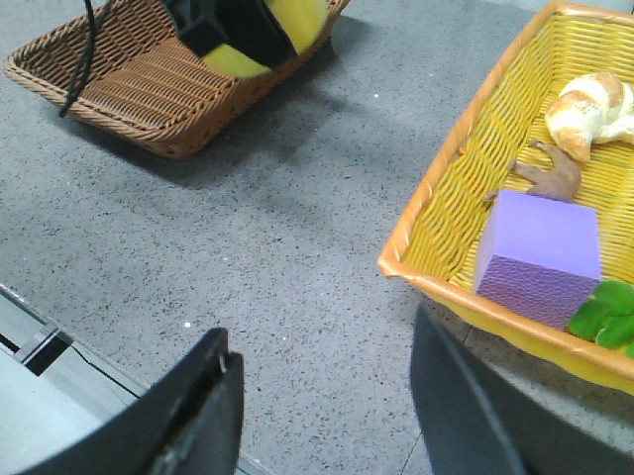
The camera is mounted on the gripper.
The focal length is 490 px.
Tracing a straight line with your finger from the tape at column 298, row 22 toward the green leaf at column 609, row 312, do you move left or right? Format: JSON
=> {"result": "right"}
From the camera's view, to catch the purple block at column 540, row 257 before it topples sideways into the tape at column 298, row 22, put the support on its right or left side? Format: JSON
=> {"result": "left"}
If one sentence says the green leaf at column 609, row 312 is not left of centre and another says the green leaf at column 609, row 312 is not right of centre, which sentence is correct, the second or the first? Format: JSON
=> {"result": "the first"}
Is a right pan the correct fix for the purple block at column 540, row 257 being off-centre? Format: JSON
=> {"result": "yes"}
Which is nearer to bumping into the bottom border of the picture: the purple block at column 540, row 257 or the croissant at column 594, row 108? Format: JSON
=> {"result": "the purple block"}
